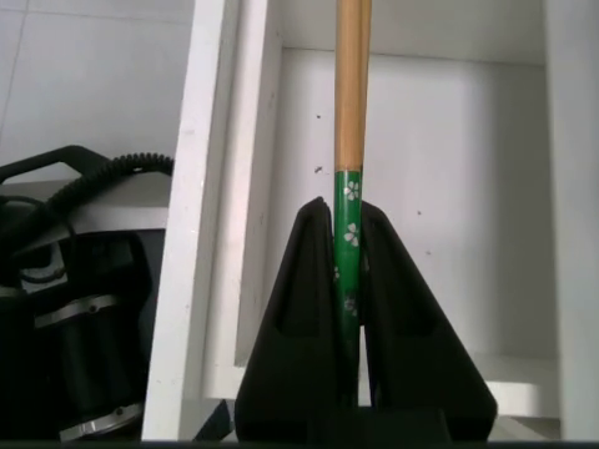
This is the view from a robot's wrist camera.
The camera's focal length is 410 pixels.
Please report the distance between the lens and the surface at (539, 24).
Estimated at 33.7 cm.
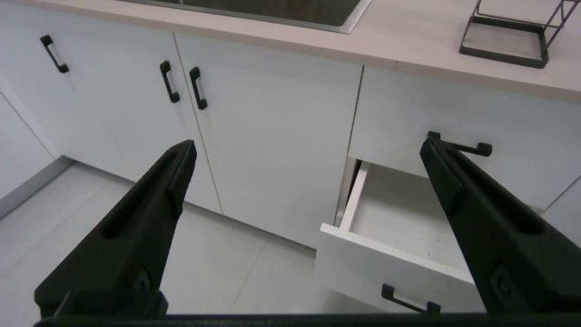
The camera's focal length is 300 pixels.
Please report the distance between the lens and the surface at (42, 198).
Estimated at 114.3 cm.
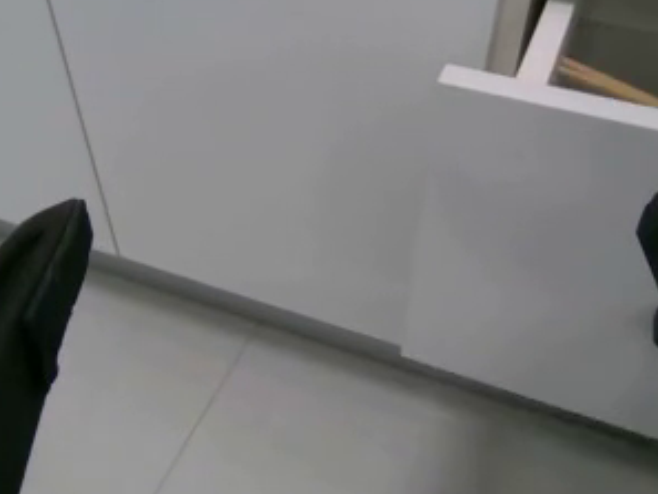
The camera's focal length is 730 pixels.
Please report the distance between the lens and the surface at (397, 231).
Estimated at 64.1 cm.
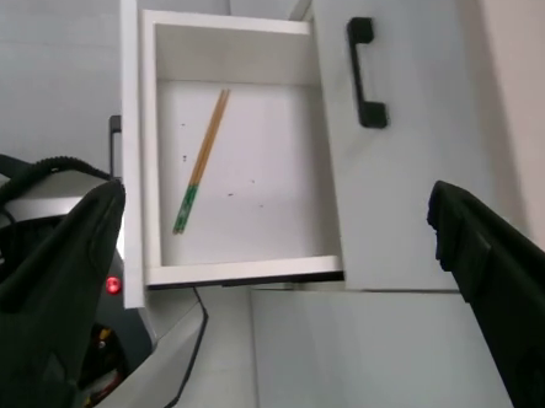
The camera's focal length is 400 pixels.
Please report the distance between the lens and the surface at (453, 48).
Estimated at 27.1 cm.
